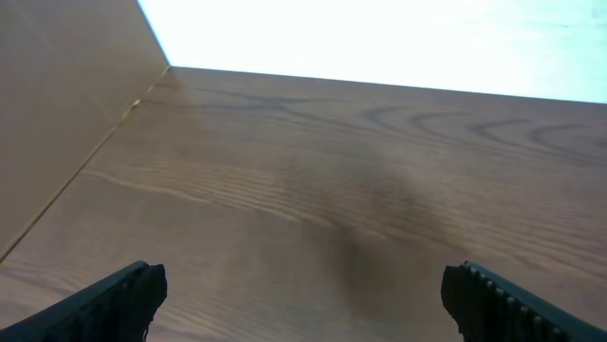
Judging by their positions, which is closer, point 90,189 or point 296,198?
point 296,198

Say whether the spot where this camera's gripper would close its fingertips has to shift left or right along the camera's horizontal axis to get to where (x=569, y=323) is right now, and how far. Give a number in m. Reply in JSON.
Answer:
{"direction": "right", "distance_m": 0.055}

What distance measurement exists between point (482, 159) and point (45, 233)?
29.48 inches

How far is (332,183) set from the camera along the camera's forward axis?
0.52 m

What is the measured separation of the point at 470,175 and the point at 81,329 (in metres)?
0.54

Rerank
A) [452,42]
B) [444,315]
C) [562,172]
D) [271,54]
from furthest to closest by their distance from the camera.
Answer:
[271,54] > [452,42] > [562,172] > [444,315]

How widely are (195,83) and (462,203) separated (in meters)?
0.62

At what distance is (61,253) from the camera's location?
1.607 feet

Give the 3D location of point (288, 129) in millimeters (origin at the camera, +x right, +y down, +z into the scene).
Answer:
(-33, -81, 602)

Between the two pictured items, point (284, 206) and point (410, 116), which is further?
point (410, 116)

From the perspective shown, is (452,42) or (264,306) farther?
(452,42)

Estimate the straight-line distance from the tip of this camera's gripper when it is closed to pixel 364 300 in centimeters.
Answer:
34.4

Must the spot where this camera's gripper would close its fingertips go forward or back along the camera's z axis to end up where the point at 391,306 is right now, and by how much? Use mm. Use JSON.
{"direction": "forward", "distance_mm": 299}

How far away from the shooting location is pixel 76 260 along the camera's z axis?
480 millimetres

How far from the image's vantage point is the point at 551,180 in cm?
47.6

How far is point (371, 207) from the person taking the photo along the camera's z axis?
0.48m

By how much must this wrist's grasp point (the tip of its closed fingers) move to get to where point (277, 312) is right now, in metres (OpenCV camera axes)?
(-0.037, 0.151, 0.309)

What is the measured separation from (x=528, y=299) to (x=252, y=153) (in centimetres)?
53.0

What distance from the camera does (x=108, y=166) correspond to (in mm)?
595

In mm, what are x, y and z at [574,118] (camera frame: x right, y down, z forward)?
(479, -95, 544)

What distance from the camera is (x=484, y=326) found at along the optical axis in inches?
3.13

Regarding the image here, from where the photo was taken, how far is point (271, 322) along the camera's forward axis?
0.40m

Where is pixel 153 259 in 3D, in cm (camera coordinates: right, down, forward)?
(-23.3, 13.5, 46.7)

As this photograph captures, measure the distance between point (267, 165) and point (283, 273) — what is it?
198 millimetres

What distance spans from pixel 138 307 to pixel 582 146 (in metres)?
0.67

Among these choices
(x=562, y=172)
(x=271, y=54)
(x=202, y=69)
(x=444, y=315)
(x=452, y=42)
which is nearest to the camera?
(x=444, y=315)

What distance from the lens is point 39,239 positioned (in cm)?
51.0
